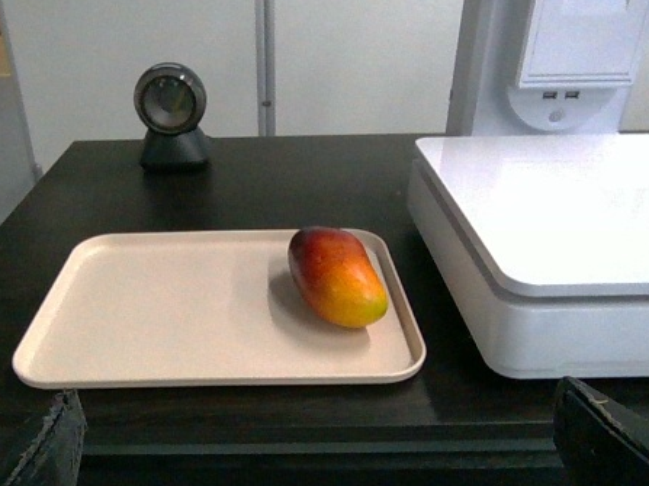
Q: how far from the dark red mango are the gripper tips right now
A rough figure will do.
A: Around 345 mm
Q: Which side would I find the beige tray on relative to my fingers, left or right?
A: Left
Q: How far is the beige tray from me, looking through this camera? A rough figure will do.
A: Around 484 mm
